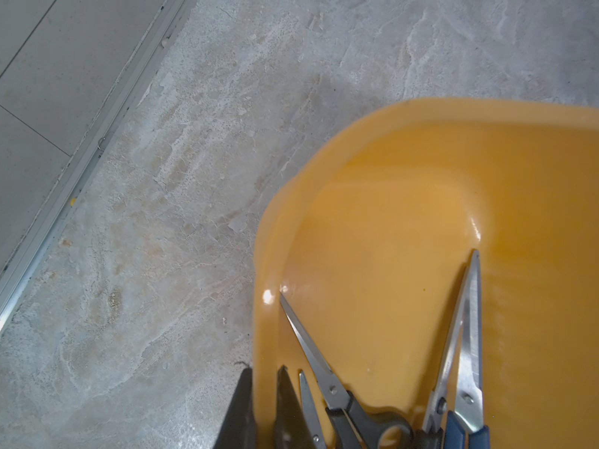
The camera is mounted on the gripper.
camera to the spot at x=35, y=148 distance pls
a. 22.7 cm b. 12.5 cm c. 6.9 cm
a
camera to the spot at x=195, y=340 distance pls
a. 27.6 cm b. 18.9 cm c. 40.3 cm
b
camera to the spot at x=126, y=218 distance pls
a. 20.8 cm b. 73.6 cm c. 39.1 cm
a
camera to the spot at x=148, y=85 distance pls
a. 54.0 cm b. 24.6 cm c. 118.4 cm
b
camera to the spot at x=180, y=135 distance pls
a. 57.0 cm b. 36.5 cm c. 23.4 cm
c
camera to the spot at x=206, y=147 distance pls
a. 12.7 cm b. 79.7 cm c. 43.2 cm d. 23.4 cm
d
